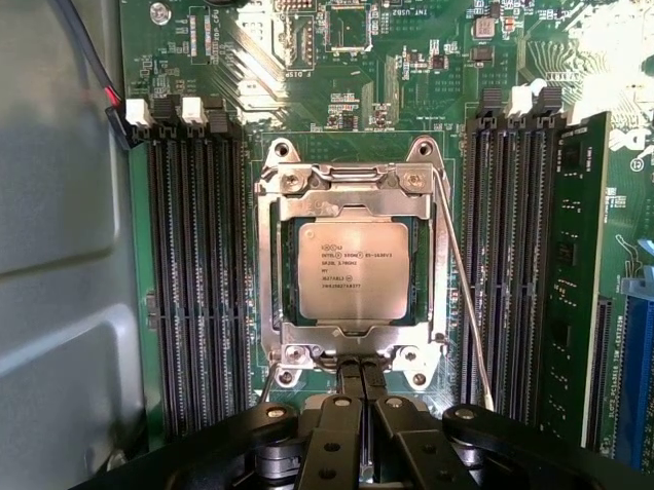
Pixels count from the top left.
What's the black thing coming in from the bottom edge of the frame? A robot gripper
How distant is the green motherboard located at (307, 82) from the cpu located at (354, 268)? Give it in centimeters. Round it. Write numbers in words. Seven centimetres.
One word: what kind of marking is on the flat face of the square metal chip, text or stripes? Text
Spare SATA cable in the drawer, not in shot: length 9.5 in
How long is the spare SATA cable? The spare SATA cable is 9.5 in long.
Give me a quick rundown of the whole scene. A green circuit board is seen from above, with a processor sitting in a metal socket frame near the middle. Banks of long dark slots run down both sides, and one slot on the right has a green module in it. A black gripper reaches in from the bottom edge, and a grey metal panel is on the left.
